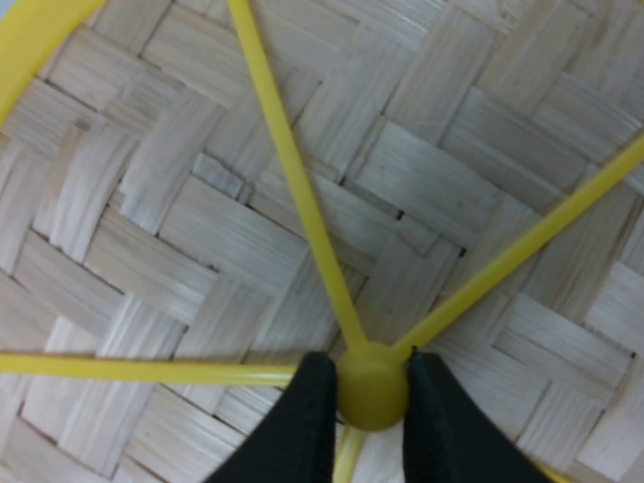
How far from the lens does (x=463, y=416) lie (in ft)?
0.29

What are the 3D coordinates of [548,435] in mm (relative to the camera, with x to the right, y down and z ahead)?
(46, 40, 121)

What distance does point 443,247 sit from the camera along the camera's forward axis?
125 millimetres

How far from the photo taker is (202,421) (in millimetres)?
125

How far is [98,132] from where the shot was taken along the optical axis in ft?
0.43

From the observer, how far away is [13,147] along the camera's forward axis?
0.436ft

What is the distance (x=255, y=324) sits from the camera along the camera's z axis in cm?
12.4

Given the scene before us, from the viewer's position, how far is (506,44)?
0.12 m

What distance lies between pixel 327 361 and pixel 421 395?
0.02 m

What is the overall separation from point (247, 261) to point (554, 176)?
0.07 meters

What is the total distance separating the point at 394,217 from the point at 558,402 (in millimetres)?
51

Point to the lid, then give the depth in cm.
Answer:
(436,174), 12.4 cm

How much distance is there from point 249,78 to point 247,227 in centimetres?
3.0

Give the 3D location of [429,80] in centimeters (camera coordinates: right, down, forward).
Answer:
(2.2, -3.3, 12.2)

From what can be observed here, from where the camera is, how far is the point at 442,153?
12.3 centimetres
